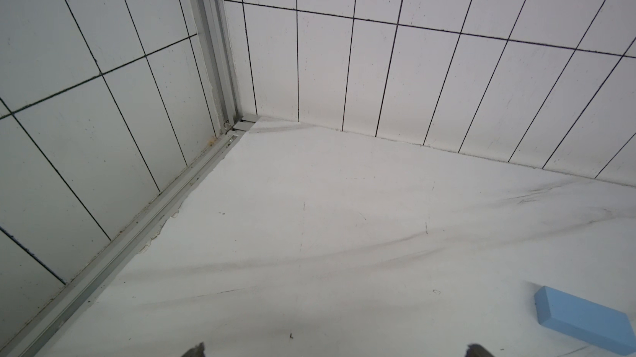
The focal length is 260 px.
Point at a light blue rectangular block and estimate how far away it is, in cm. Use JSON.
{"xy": [585, 324], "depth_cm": 19.7}
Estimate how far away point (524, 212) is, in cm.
29.8
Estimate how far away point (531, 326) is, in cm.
20.6
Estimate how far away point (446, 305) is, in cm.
21.2
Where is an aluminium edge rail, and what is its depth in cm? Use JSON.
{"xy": [108, 266], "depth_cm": 26.3}
